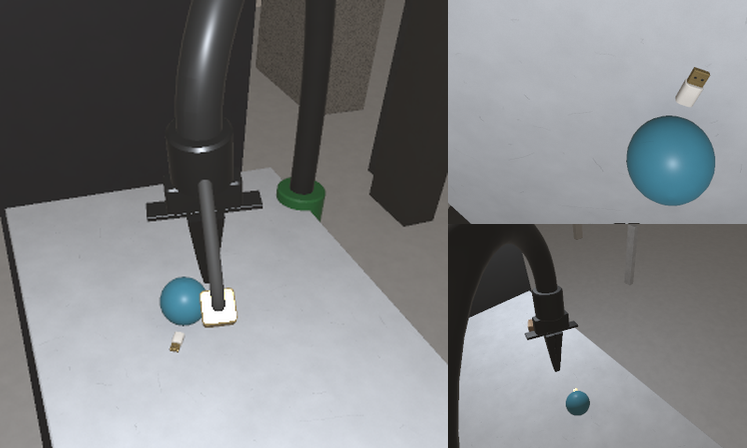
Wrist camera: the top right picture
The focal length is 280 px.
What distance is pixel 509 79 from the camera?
23.3 centimetres

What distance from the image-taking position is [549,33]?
0.20 meters

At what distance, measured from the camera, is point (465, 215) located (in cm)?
41.1

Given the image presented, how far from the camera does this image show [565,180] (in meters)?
0.32

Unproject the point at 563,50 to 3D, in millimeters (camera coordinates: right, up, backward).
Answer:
(-25, 45, -205)

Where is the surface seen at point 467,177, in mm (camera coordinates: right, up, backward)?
(-149, -75, -345)

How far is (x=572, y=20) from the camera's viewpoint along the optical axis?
188 mm

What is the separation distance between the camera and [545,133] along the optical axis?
0.884ft

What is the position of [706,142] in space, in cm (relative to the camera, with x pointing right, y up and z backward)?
(7.6, -2.1, -19.0)

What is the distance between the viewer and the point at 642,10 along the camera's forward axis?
174 millimetres

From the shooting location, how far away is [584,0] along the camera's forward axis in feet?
0.58

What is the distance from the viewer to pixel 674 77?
0.662 feet
